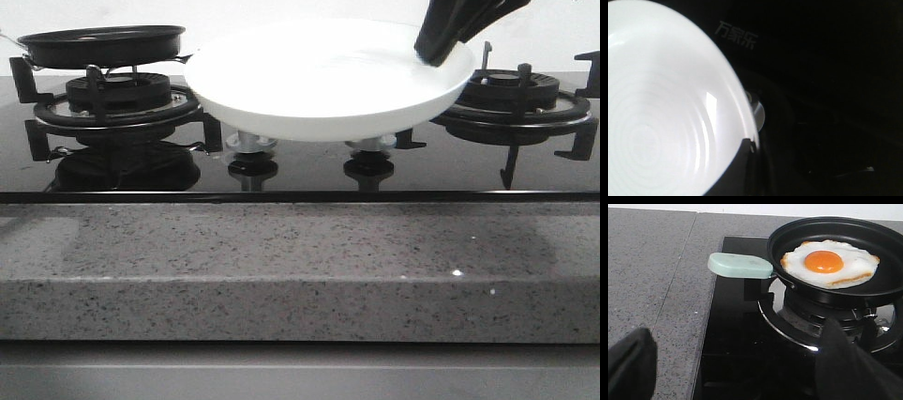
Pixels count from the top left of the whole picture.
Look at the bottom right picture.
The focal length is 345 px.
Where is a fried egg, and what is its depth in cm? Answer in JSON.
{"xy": [829, 262], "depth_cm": 38.0}
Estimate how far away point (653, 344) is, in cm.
11.1
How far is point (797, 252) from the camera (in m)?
0.409
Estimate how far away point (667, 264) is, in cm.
51.2
